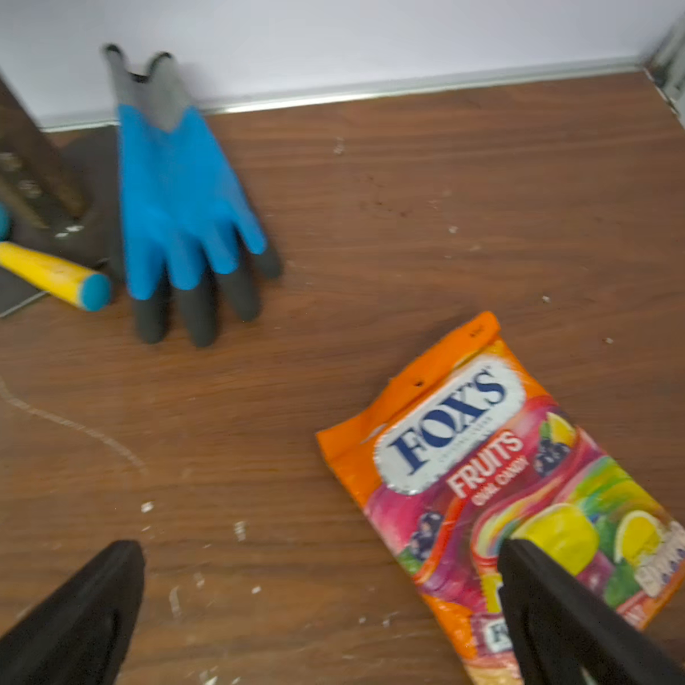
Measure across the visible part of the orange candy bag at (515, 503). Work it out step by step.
Actual span: about 12.6 cm
Edges: (413, 581), (595, 443)
Span in pixels = sqrt((595 - 413)^2 + (581 - 443)^2) = 228 px
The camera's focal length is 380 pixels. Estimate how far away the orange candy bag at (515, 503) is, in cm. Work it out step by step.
Distance from the camera = focal length * actual span / span in pixels = 380 * 12.6 / 228 = 21.0 cm
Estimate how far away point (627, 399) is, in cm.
24.5
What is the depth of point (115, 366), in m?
0.271
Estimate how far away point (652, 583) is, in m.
0.187
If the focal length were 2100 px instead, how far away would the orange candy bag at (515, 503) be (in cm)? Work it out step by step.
Distance from the camera = focal length * actual span / span in pixels = 2100 * 12.6 / 228 = 116.1 cm
